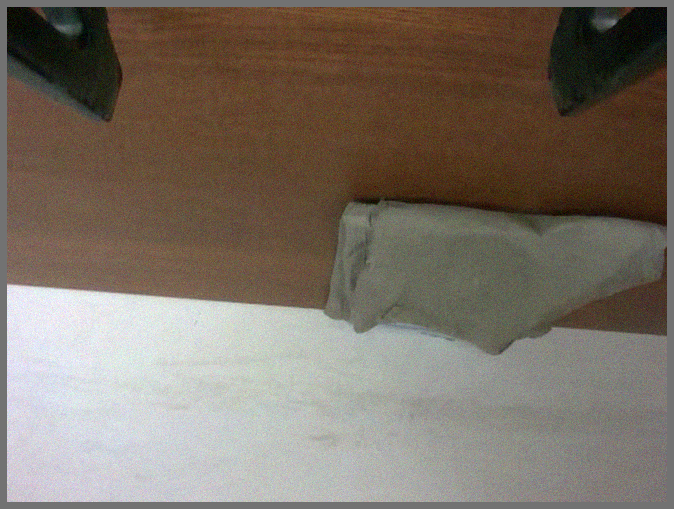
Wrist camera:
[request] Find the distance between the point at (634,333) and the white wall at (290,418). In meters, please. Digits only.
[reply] 0.546
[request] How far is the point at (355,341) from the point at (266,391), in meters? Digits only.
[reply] 0.143
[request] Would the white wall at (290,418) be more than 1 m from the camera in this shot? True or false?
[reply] False.
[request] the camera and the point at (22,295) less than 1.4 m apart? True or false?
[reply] True.
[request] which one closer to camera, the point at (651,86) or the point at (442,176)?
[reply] point at (651,86)
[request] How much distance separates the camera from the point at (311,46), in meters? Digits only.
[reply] 0.283
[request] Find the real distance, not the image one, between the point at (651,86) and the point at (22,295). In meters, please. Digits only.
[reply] 0.760
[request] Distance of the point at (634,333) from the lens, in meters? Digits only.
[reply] 0.699
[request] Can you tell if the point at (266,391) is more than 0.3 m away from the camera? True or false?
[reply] True.
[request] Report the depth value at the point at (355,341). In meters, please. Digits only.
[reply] 0.647
